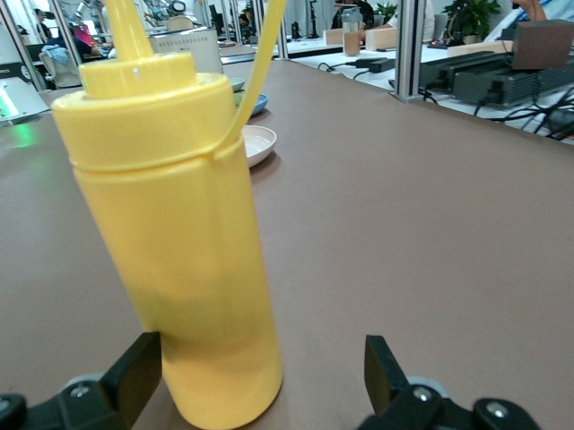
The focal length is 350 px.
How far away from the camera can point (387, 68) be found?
118.0cm

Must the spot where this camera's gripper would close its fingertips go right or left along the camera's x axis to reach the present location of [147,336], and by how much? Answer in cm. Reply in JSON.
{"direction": "left", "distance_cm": 4.7}

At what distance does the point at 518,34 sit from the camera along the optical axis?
0.641 metres

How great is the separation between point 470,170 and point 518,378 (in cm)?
28.4

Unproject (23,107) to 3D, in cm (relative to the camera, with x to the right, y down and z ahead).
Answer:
(-78.6, -32.2, 101.8)

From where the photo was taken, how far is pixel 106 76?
0.332 feet

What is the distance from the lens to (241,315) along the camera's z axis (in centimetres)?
14.9

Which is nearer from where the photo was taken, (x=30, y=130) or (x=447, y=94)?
(x=447, y=94)

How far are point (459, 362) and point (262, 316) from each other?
12.0 centimetres

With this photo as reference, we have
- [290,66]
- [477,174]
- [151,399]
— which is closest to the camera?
[151,399]

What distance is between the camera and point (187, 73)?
0.111m

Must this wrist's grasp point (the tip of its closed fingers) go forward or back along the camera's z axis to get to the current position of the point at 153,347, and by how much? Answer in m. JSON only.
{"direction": "back", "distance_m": 0.022}

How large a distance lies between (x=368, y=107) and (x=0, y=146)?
80.8 cm

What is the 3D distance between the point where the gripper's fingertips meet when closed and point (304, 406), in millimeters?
49

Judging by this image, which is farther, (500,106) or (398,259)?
(500,106)

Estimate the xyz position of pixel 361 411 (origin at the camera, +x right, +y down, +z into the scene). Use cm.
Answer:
(3.7, 10.0, 17.7)

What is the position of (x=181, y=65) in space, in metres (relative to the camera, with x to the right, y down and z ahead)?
(-0.034, -0.047, 0.108)

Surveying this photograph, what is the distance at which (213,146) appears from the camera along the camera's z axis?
4.52 inches

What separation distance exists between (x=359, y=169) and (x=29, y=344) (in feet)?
1.219

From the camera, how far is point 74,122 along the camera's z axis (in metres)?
0.102

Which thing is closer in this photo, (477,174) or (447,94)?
(477,174)

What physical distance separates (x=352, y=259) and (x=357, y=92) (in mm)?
682

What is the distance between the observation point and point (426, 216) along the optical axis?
333 millimetres

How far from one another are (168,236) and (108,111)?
4.4 cm

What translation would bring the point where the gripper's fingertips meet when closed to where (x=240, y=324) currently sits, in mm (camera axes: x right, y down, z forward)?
(-10, -13, -13)

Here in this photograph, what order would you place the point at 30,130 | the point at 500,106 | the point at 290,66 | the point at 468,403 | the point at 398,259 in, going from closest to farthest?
the point at 468,403, the point at 398,259, the point at 500,106, the point at 30,130, the point at 290,66

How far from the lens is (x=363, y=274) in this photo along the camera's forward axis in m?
0.269
